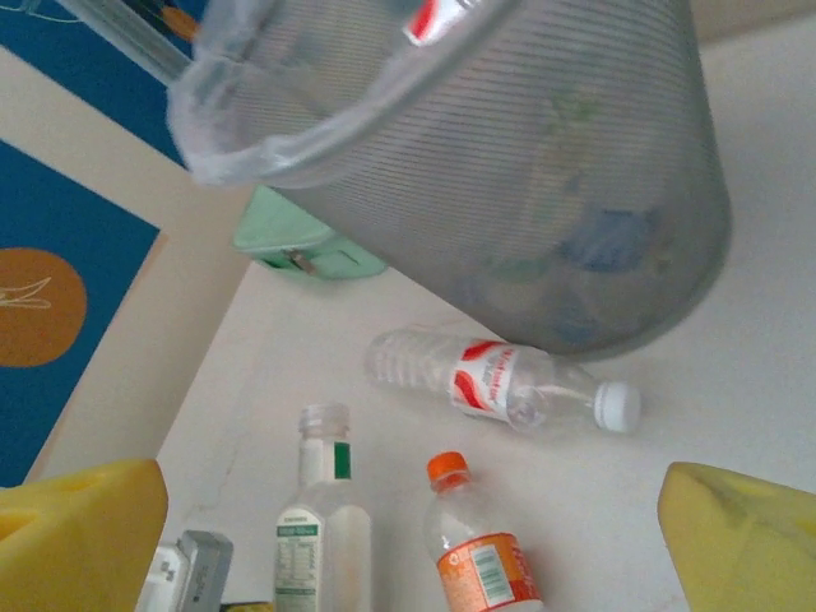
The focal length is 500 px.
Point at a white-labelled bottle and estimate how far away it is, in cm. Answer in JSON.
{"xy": [517, 385], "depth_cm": 34.2}
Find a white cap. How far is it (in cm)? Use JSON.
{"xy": [616, 400], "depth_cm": 30.7}
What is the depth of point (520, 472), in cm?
37.3
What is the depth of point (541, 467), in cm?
36.5
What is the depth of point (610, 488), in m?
0.329
